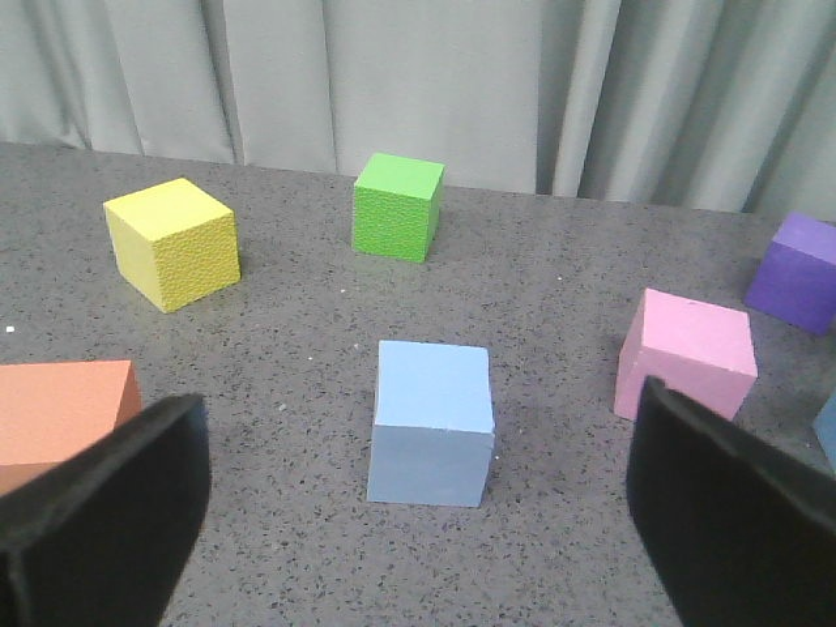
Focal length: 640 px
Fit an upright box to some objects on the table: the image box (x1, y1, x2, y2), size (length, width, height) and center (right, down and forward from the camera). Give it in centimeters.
- light blue cube: [367, 341, 494, 507], [5.8, 5.7, 6.2], [0.6, 6.0, 34.6] cm

